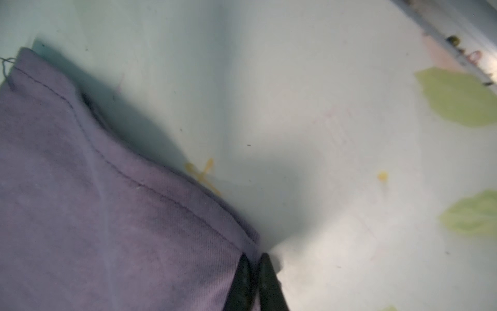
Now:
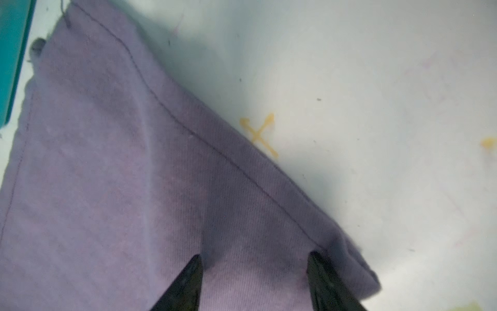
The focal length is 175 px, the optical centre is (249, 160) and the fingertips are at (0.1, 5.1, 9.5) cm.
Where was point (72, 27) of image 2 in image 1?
[17, 89]
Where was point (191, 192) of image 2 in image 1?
[146, 238]
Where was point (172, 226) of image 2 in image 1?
[132, 266]
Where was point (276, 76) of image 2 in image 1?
[211, 127]
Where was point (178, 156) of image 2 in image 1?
[128, 206]
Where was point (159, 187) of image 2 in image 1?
[116, 233]
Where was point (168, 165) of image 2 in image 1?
[121, 215]
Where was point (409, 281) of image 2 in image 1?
[340, 292]
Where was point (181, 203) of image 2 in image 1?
[138, 247]
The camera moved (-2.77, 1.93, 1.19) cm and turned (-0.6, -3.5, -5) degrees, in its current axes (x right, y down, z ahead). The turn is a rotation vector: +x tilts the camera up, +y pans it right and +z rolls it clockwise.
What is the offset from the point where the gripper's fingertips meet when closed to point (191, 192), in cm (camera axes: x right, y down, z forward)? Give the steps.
Same point in image 1: (146, 238)
Lens distortion: small
Without the rotation = (146, 238) rotated by (0.6, 3.5, 5) degrees = (154, 225)
Shift in x = 154 - 191 = -37 px
Pixels from centre = 154 - 249 = -95 px
Depth = (focal length × move right - pixels from centre × move ahead) / shift = (175 × (-2.77) - (-95) × 1.19) / (-37) = (-484.75 - (-113.05)) / (-37) = -371.7 / (-37) = 10.0 cm
Right of the camera = (x - centre x) × depth / focal length = (191 - 249) × 10.0 / 175 = -3.3 cm
Down from the camera = (y - centre y) × depth / focal length = (192 - 160) × 10.0 / 175 = 1.8 cm
Offset = (right, down, depth) - fingertips = (-3.3, 1.8, 10.0) - (0.1, 5.1, 9.5) = (-3.4, -3.3, 0.5) cm
Would the fingertips close on that exact spot? no
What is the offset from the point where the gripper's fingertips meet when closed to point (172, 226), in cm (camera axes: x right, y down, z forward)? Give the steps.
Same point in image 1: (132, 266)
Lens distortion: small
Without the rotation = (132, 266) rotated by (0.6, 3.5, 5) degrees = (139, 250)
Shift in x = 139 - 172 = -33 px
Pixels from centre = 139 - 249 = -110 px
Depth = (focal length × move right - pixels from centre × move ahead) / shift = (175 × (-2.77) - (-110) × 1.19) / (-33) = (-484.75 - (-130.9)) / (-33) = -353.85 / (-33) = 10.7 cm
Right of the camera ≈ -4.8 cm
Down from the camera ≈ 3.8 cm
Offset = (right, down, depth) - fingertips = (-4.8, 3.8, 10.7) - (0.1, 5.1, 9.5) = (-4.9, -1.3, 1.2) cm
Would the fingertips close on that exact spot? no
